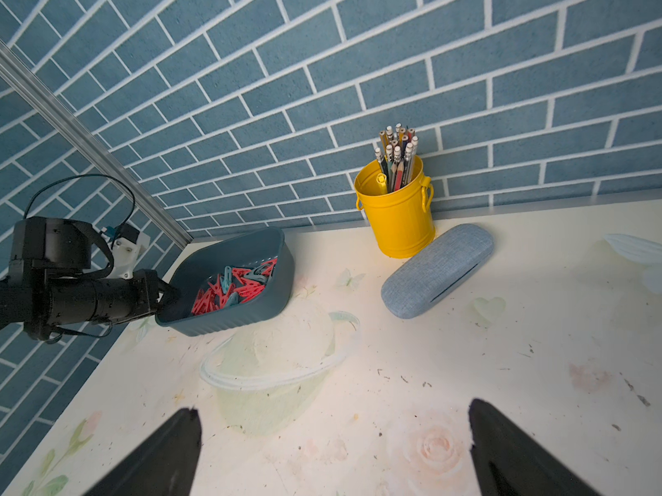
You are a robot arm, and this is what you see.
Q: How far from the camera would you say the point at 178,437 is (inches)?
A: 3.1 in
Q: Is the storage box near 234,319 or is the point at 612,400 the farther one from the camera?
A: the storage box near 234,319
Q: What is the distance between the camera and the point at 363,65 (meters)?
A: 0.373 m
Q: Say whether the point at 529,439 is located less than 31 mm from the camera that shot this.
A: no
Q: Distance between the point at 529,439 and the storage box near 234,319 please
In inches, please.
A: 17.7 in
